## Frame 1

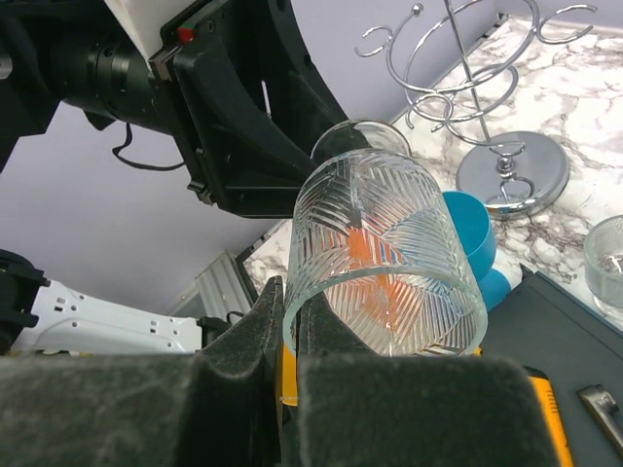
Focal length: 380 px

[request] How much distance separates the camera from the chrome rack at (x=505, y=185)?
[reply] 526 mm
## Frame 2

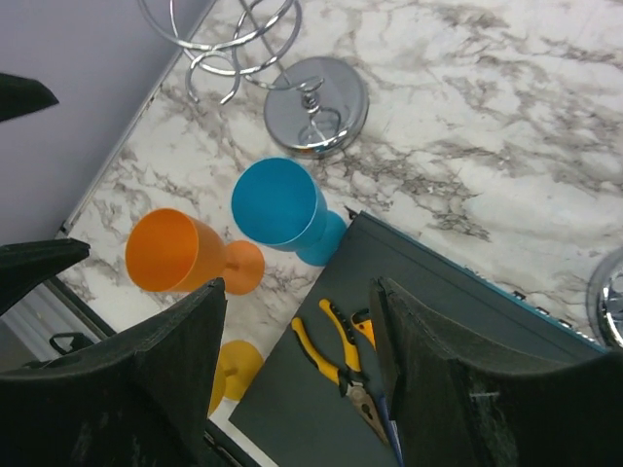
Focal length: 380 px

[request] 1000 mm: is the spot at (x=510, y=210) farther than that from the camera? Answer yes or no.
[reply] No
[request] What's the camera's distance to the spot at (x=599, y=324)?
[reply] 387 mm
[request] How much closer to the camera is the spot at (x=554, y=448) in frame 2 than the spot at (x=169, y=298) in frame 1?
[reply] 773 mm
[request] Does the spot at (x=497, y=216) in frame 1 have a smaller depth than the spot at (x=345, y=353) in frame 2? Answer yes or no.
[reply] No
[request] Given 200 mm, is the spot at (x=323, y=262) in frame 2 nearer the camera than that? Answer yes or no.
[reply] No
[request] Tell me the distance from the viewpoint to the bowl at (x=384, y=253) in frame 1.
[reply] 113 mm
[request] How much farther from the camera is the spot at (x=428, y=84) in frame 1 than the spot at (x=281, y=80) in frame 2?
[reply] 244 mm
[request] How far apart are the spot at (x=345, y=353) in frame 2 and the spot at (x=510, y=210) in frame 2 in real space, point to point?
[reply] 251 mm
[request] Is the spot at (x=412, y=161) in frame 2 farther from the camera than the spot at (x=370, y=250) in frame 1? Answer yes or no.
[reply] Yes
